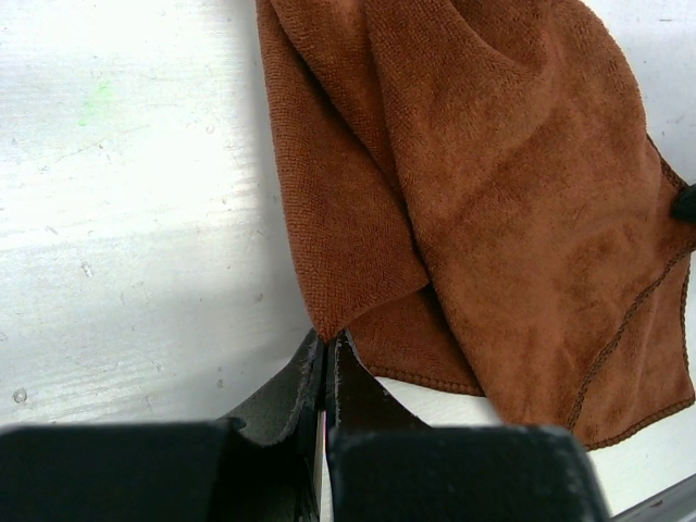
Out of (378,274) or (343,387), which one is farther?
(378,274)

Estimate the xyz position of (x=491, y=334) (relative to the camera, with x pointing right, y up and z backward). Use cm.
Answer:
(6.2, -3.2, -19.2)

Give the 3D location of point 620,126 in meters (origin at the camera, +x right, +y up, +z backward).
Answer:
(0.129, 0.067, -0.204)

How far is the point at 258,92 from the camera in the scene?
0.169 metres

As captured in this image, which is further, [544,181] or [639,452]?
[639,452]

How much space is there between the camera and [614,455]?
234mm

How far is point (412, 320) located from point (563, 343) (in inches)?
3.42

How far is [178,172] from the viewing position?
0.521ft

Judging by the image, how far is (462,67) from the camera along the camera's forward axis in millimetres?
161

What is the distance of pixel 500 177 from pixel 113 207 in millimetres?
155

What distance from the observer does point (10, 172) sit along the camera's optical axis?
14.1 cm

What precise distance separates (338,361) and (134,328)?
8.9 centimetres

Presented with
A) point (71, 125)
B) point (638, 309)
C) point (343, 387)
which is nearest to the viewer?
point (343, 387)

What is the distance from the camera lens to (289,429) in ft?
0.224

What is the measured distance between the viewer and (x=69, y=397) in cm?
14.7

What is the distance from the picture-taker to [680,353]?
0.809 feet

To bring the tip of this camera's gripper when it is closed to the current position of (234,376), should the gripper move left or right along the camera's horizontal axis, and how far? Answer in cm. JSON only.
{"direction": "left", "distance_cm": 3.9}

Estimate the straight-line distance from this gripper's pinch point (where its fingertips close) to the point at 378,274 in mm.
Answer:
31

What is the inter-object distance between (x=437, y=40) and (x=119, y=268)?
0.143 meters

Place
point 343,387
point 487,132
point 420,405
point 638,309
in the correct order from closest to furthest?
point 343,387 → point 487,132 → point 420,405 → point 638,309

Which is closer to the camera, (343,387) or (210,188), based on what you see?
(343,387)

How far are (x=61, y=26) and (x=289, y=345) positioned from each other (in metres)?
0.141

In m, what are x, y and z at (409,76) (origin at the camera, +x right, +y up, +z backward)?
(0.020, 0.070, -0.158)

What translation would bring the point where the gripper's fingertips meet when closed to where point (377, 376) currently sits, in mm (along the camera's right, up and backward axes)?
(18, -25, -37)

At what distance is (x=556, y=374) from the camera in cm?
21.1

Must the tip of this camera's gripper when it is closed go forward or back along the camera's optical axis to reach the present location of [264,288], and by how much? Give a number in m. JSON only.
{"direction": "forward", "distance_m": 0.022}

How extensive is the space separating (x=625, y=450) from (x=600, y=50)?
212mm
